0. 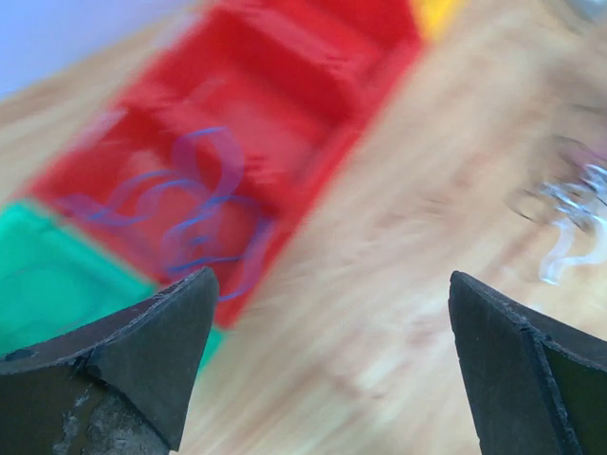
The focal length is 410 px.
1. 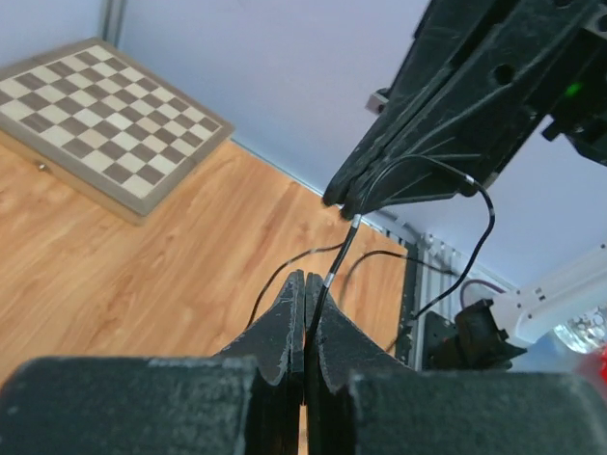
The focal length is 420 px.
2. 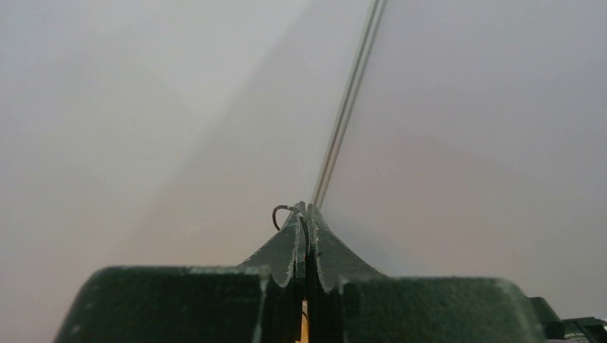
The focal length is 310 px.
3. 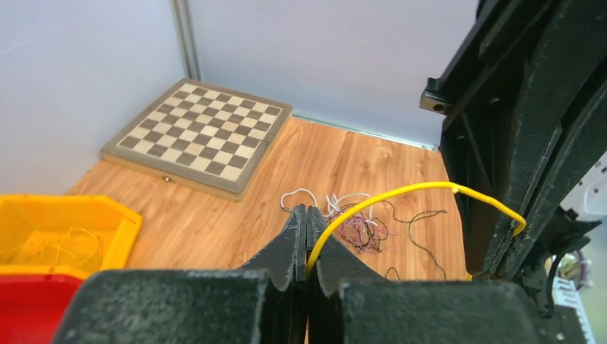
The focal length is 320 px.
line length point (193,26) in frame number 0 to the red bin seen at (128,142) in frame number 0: 12 cm
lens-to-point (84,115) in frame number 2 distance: 31 cm
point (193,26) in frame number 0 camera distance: 36 cm
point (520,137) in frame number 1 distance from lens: 19 cm
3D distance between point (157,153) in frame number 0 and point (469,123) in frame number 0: 33 cm
